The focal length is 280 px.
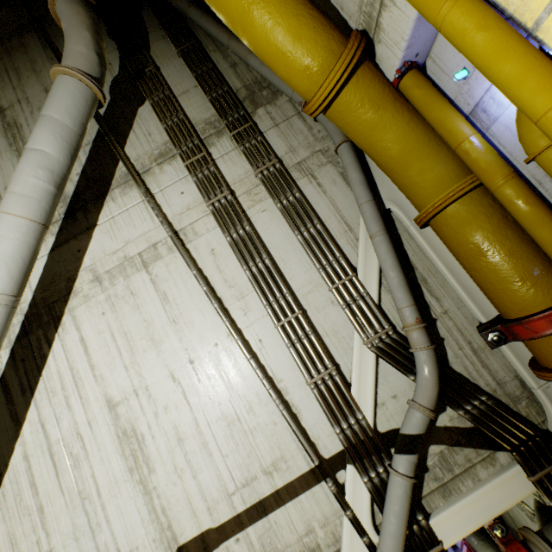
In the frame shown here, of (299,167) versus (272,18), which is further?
(299,167)

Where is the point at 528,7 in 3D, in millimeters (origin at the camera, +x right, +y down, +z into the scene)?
(1696, -1806, 1855)

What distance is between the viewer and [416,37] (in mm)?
2834

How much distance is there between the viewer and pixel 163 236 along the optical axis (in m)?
4.39

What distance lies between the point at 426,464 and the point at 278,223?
3702mm

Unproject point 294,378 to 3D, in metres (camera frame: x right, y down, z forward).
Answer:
(0.25, 1.38, 3.74)

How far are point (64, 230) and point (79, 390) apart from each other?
101 inches

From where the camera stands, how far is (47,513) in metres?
3.64

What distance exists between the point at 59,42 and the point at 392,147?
6.98 meters

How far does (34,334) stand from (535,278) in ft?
21.6

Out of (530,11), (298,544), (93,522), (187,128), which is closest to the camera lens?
(530,11)

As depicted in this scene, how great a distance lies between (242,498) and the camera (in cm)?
347

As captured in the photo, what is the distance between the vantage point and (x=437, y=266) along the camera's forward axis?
386cm

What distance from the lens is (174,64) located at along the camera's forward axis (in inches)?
204

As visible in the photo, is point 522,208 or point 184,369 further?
point 184,369

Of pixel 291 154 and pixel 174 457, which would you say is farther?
pixel 291 154

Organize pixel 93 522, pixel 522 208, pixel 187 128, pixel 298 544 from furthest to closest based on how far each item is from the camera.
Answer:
1. pixel 187 128
2. pixel 93 522
3. pixel 298 544
4. pixel 522 208

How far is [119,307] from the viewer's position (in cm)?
420

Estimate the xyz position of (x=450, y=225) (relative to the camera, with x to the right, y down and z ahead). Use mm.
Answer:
(2079, -601, 3285)

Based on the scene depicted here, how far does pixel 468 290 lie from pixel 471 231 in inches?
37.5

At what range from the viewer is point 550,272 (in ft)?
9.41

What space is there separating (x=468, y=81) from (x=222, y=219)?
3.36 meters

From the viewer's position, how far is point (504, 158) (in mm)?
2992
